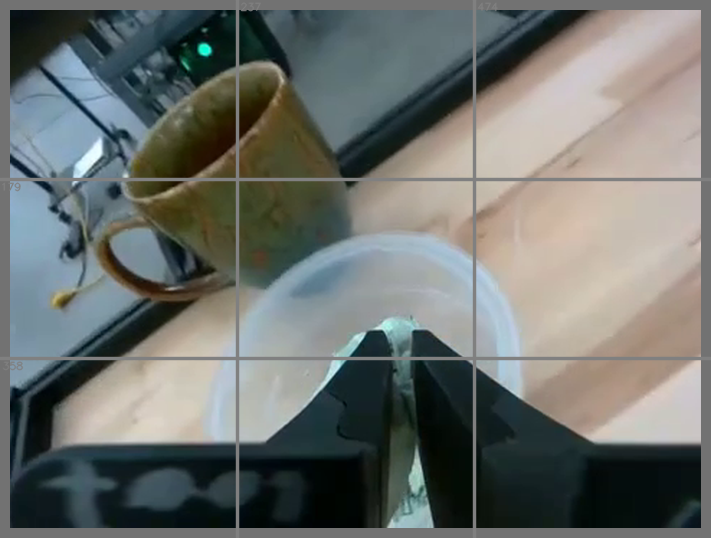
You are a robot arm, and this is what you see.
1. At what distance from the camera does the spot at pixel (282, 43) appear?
about 300.9 cm
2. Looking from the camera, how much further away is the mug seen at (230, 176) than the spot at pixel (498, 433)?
about 14.4 cm
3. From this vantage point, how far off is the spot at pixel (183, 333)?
about 33.5 cm
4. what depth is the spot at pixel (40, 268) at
about 264.1 cm
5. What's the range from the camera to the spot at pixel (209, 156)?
about 28.2 cm
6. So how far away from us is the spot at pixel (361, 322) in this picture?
about 17.0 cm
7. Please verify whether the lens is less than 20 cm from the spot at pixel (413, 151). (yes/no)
no
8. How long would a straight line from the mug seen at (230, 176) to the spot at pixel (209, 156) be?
about 8.9 cm
